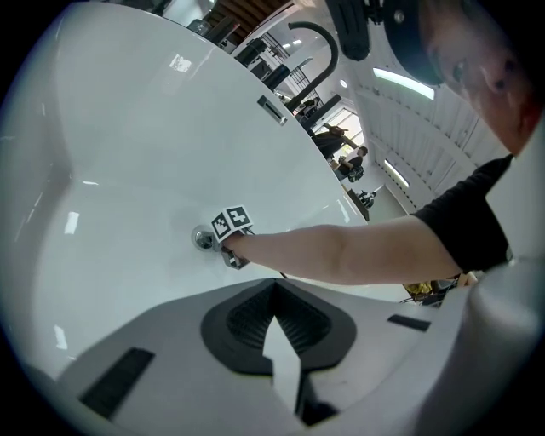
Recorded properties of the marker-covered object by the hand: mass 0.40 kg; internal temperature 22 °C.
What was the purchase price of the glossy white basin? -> The photo cannot show its price.
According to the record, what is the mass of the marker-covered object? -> The recorded mass of the marker-covered object is 0.40 kg.
Distance of the surface at (255, 112) relative to the surface at (220, 270), in cm? Round it. Say it as you would aloud. -> forty-nine centimetres
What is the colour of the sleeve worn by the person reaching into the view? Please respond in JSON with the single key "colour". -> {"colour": "black"}
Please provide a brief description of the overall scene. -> A person reaches an arm across a glossy white basin or tub, with the hand near a round metal fitting and an object bearing black-and-white square markers. The gripper is visible at the bottom of the wide-angle view. Behind the basin is a large indoor space with bright ceiling lights and other people in the background.
